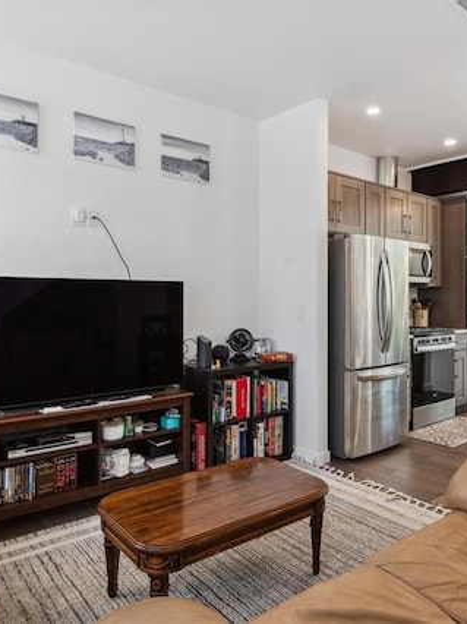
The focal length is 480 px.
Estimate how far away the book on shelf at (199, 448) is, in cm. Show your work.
Opposite edges: (199, 420), (199, 470)
Physical span ≈ 34.9 cm
Span in the image = 470 - 420 = 50 px
Distance = focal length · physical span / span in the image = 480 · 34.9 / 50 = 335.0 cm
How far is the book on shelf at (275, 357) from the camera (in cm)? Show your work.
Opposite edges: (256, 357), (293, 357)
Physical span ≈ 29.2 cm
Span in the image = 293 - 256 = 37 px
Distance = focal length · physical span / span in the image = 480 · 29.2 / 37 = 378.8 cm
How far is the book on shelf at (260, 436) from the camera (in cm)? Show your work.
Opposite edges: (259, 421), (259, 457)
Physical span ≈ 27.1 cm
Span in the image = 457 - 421 = 36 px
Distance = focal length · physical span / span in the image = 480 · 27.1 / 36 = 361.3 cm
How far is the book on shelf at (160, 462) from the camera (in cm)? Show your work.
Opposite edges: (146, 465), (178, 458)
Physical span ≈ 22.1 cm
Span in the image = √((178 - 146)² + (465 - 458)²) = 33 px
Distance = focal length · physical span / span in the image = 480 · 22.1 / 33 = 321.5 cm
